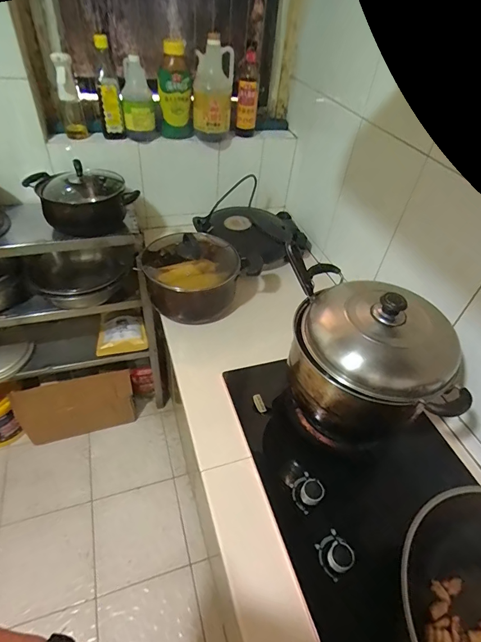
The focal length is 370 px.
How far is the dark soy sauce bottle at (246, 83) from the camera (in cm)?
107.4
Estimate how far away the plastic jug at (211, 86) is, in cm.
101.3
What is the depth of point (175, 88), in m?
0.971
